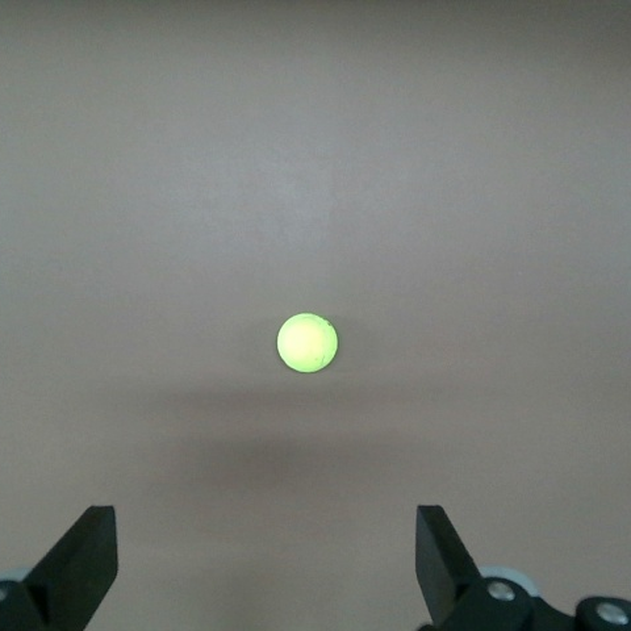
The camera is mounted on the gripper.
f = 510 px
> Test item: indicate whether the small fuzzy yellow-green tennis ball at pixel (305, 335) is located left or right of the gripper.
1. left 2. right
2. right
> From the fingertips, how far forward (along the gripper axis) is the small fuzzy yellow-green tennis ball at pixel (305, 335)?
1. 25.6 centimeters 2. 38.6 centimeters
2. 38.6 centimeters
